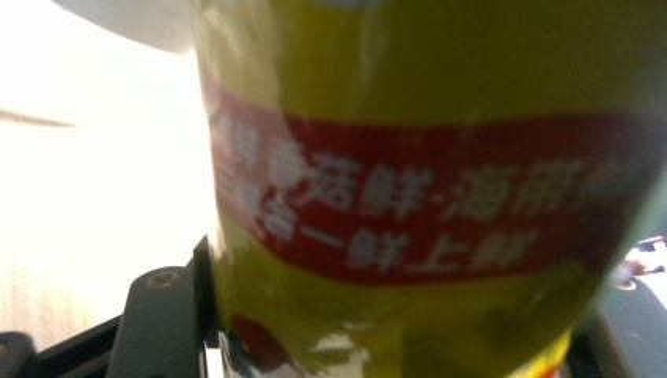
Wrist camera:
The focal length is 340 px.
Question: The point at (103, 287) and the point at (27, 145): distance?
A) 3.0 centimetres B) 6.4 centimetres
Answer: B)

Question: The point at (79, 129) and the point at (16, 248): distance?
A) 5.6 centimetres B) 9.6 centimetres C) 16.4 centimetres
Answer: A)

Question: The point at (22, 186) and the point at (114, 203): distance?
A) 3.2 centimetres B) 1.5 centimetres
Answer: A)

